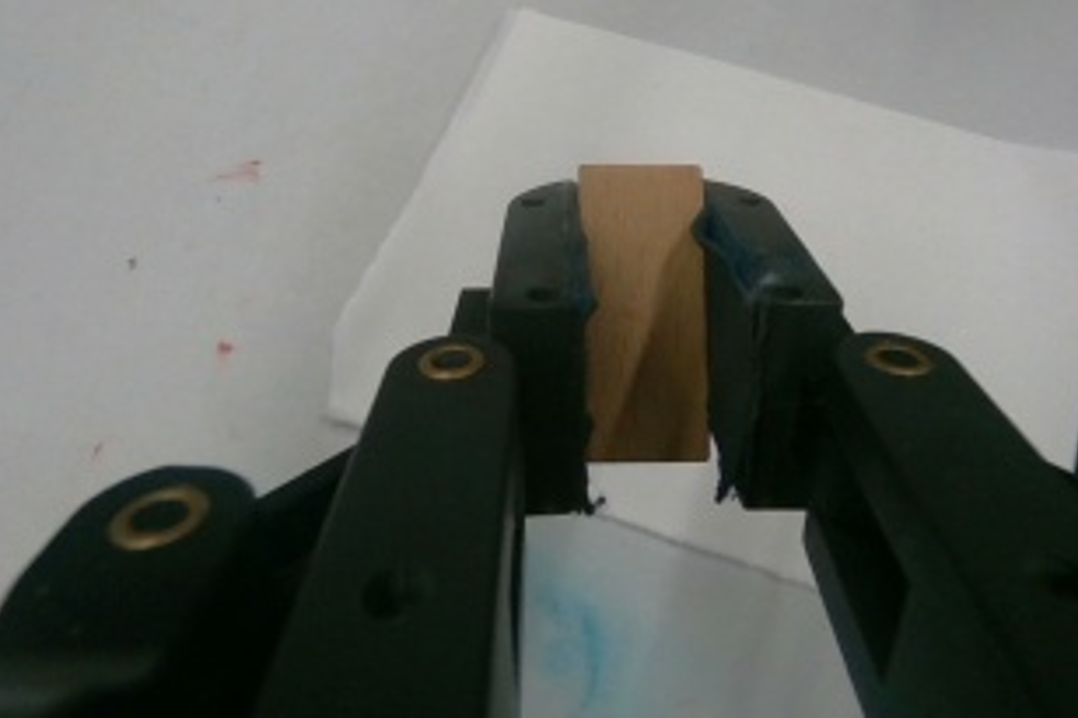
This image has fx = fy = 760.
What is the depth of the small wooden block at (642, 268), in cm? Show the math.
Real size ≈ 3.9 cm
Edges: (641, 165), (646, 459)
Size in the image = √((646 - 641)² + (459 - 165)²) = 294 px
Distance from the camera = focal length × real size / size in the image = 760 × 3.9 / 294 = 10.1 cm
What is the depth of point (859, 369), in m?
0.08
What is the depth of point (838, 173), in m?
0.18
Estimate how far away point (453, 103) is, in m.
0.18
